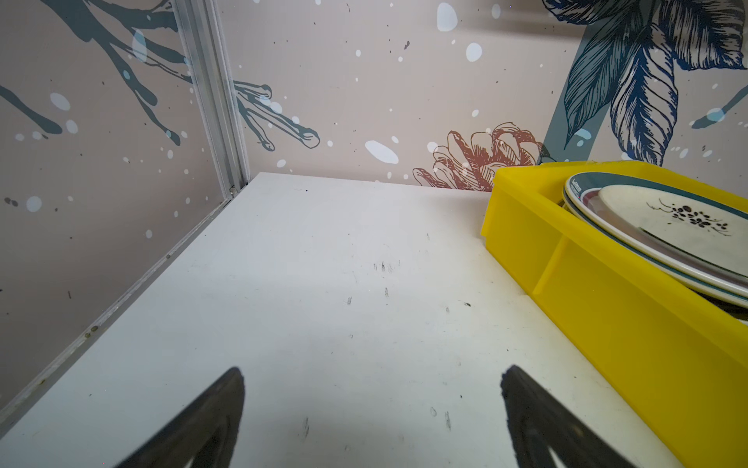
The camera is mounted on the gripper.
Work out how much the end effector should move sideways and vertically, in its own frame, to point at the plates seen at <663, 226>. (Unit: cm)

The gripper should go 30.1 centimeters to the right and 3.1 centimeters down.

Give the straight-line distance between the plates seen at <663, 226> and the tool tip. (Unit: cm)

35.0 centimeters away.

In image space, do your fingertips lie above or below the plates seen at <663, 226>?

In the picture, the fingertips are below the plates seen at <663, 226>.

